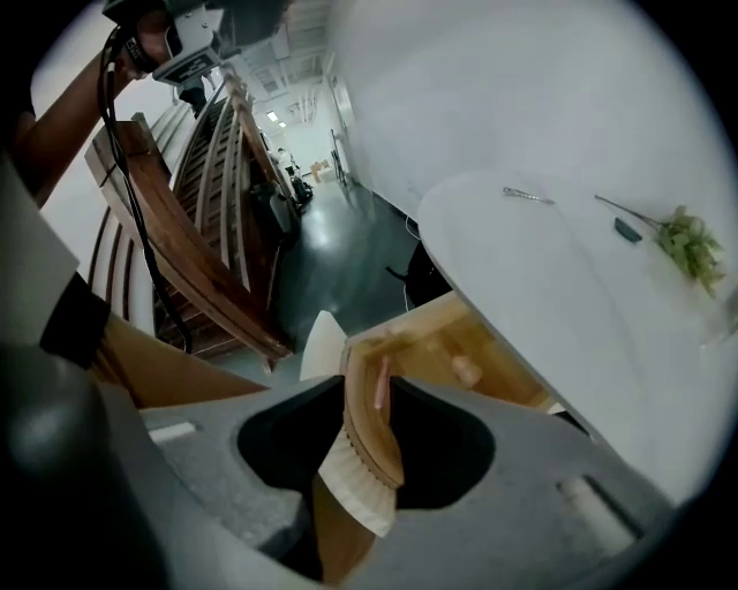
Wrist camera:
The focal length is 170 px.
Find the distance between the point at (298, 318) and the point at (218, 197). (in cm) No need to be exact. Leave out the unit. 140
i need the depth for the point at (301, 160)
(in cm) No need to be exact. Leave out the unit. 394
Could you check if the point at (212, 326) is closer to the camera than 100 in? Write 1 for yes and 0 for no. 1
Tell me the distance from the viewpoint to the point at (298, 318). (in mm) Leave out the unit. 1248
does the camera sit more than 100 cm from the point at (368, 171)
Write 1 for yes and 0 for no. 1
